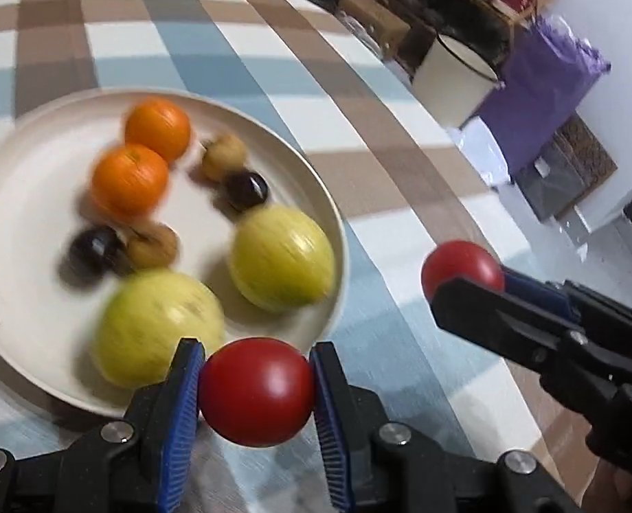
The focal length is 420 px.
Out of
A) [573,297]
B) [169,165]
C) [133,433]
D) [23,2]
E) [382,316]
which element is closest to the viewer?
[133,433]

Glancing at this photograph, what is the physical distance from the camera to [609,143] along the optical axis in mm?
1177

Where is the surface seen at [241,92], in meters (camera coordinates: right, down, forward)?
(-0.056, -0.129, 0.311)

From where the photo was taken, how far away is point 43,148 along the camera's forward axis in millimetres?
191

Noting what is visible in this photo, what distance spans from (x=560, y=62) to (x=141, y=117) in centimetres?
127.5

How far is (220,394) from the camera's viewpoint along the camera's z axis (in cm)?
10.1

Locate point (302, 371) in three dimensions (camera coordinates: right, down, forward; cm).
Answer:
(-0.3, 3.1, 11.2)

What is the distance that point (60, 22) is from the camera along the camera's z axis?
281mm

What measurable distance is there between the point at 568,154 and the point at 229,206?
4.670 ft

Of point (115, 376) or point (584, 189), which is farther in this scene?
point (584, 189)

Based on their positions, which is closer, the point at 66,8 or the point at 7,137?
the point at 7,137

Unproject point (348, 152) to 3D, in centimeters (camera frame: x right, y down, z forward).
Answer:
(2.6, -8.0, 32.1)

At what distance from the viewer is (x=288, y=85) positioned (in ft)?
1.126

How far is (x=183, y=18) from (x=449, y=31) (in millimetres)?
1325

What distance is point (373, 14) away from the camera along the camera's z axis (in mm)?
1360

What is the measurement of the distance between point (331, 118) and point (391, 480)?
1.010 ft

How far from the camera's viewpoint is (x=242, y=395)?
0.100 metres

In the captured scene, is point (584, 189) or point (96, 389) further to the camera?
point (584, 189)

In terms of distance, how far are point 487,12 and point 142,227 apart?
1.586 metres

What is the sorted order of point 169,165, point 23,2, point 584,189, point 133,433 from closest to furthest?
point 133,433
point 169,165
point 23,2
point 584,189

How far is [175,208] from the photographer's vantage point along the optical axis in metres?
0.219

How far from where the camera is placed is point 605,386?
0.098 metres

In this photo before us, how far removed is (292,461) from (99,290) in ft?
0.391
